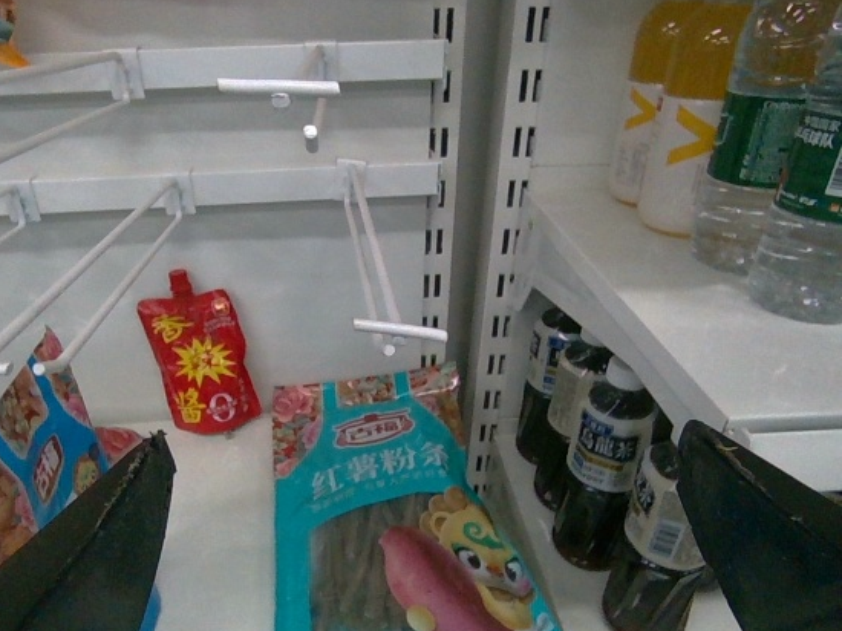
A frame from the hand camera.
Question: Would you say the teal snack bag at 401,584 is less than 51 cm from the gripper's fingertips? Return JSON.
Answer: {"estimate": true}

